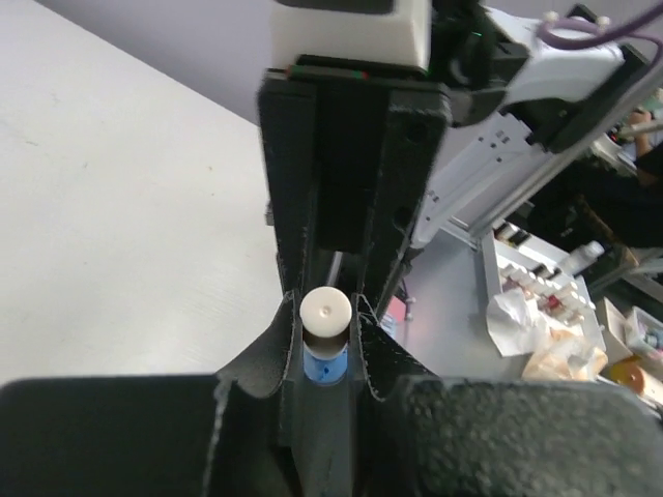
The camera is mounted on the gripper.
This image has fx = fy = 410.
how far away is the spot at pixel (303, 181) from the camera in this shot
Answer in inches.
Approximately 6.3 in.

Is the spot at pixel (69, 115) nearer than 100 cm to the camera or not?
yep

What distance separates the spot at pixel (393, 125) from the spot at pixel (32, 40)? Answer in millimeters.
About 761 mm apart.

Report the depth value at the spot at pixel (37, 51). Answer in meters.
Estimated at 0.633 m.

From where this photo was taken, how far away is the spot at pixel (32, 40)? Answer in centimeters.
The spot at pixel (32, 40) sits about 64.0 cm away.

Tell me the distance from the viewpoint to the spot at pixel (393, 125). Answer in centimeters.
It's about 14.6 cm away.

